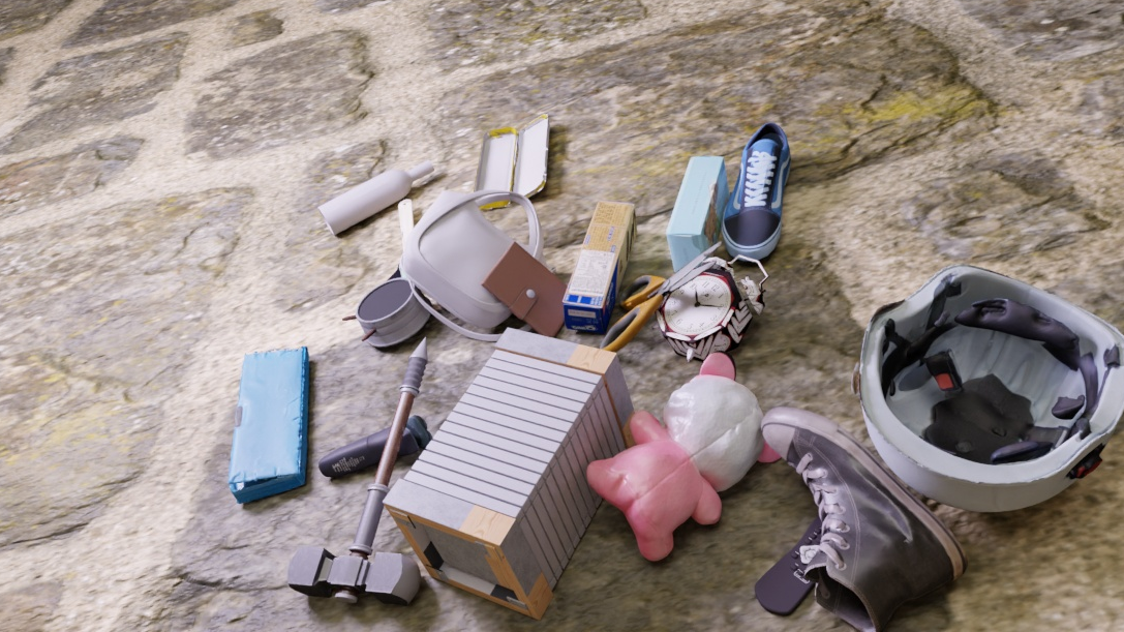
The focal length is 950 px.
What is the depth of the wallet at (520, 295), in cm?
126.7
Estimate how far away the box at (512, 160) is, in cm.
156.1
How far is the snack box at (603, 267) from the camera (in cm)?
129.8
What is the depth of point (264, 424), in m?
1.21
